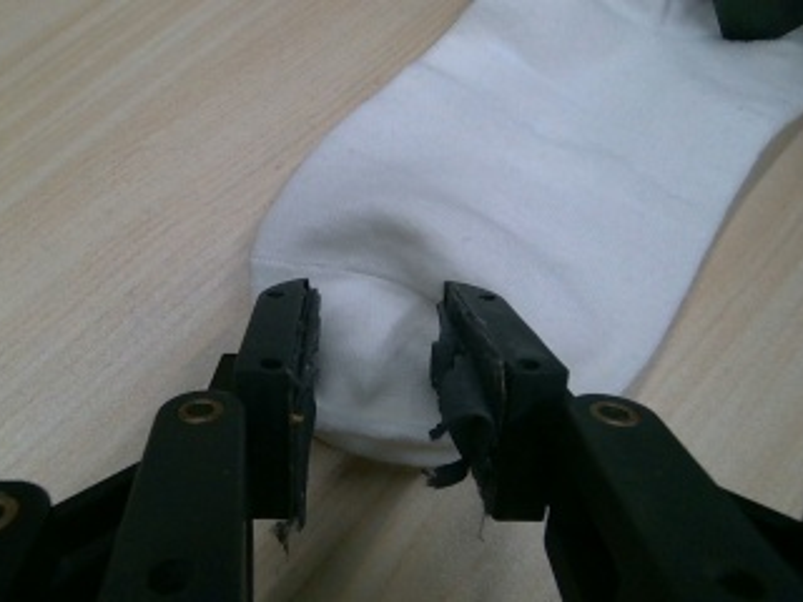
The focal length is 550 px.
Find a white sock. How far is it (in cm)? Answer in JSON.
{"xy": [533, 174], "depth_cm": 12.4}
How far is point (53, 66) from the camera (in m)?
0.14
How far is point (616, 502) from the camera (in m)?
0.06
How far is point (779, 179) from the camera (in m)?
0.14
